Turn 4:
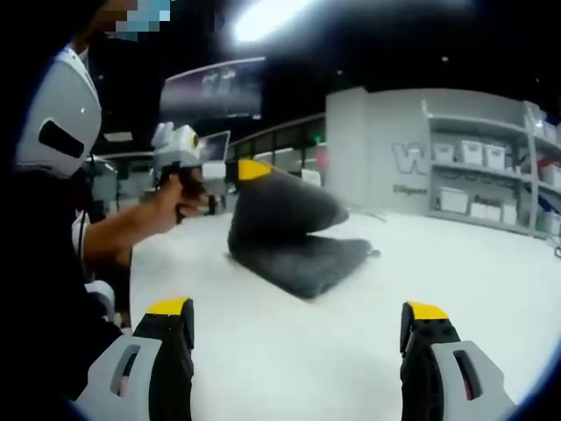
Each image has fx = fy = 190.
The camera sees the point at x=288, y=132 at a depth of 405 cm.
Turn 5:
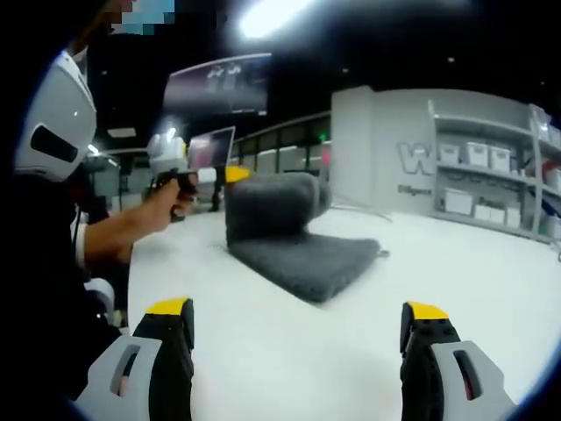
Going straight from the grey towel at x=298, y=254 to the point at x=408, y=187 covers 266 cm.
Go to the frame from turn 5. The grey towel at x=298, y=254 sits 27 cm from the camera.
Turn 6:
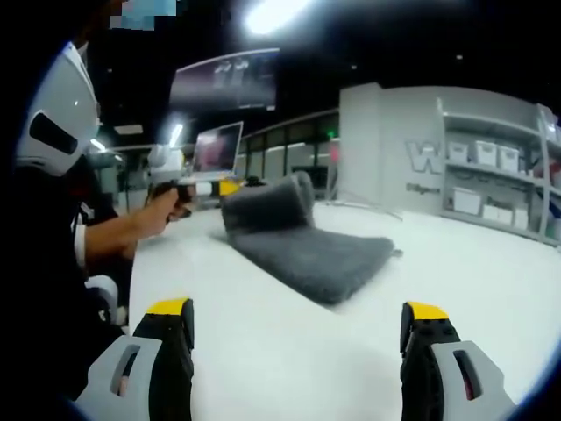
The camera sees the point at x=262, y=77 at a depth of 66 cm.
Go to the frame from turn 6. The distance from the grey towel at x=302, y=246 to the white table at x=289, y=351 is 18 cm.
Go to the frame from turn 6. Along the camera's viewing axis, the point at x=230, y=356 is 11 cm out.
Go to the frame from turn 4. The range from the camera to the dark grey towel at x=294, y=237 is 36 cm.
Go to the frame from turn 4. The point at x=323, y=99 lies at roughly 326 cm from the camera.
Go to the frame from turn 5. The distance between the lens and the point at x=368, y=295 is 21 cm.
